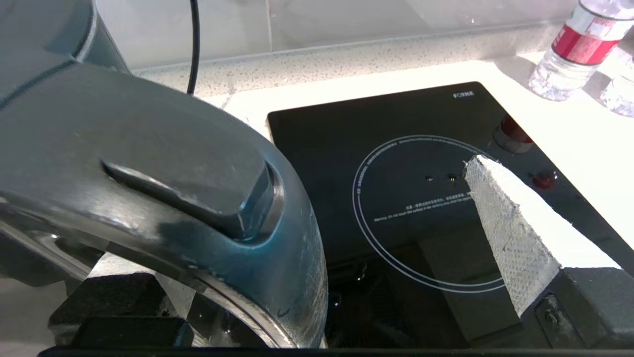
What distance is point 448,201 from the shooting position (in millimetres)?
353

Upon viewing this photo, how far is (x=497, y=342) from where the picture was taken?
0.267 meters

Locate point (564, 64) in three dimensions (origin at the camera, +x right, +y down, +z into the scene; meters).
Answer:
(0.333, -0.161, 0.426)

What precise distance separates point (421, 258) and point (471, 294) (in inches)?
2.10

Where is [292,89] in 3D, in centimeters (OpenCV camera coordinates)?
(-3.6, -13.4, 46.0)

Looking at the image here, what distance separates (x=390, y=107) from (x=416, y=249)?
0.209m

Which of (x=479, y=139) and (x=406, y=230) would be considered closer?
(x=406, y=230)

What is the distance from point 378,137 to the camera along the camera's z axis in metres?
0.406

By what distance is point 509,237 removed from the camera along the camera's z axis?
9.4 centimetres

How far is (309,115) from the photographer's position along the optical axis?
42.5cm

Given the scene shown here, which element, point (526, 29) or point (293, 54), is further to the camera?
point (526, 29)

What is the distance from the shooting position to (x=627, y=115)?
0.465m

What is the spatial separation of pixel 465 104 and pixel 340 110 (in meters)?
0.180

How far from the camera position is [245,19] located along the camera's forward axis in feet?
1.340

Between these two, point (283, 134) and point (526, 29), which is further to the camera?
point (526, 29)

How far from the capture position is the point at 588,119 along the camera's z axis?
45.7cm

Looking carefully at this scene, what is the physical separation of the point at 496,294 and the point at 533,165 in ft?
0.585

